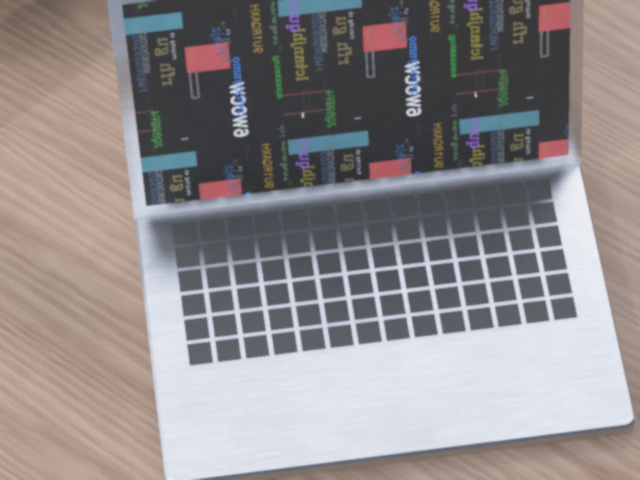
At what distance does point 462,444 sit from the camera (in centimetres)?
184.6

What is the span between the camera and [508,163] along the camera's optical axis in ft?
6.395

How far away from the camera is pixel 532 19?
6.128 ft

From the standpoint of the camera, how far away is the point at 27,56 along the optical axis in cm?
202.3

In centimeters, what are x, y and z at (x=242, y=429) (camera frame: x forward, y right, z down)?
(185.3, -5.1, 12.5)

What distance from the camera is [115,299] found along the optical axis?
75.54 inches

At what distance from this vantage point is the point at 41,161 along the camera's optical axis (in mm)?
1977

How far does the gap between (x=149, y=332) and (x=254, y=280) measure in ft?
0.263

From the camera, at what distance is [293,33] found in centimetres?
185.0

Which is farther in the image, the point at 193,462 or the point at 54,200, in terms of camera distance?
the point at 54,200

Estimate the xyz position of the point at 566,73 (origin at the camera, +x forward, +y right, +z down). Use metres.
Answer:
(1.902, 0.167, -0.113)

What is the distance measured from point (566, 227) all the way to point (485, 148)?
0.078 metres

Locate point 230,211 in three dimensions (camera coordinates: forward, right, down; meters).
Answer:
(1.940, -0.062, -0.020)

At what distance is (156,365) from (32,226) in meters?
0.148

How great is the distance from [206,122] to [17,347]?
19.9 centimetres

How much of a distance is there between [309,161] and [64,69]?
21.0 cm

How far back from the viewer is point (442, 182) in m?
1.950

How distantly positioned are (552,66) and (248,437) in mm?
323

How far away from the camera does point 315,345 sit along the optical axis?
1.884 metres
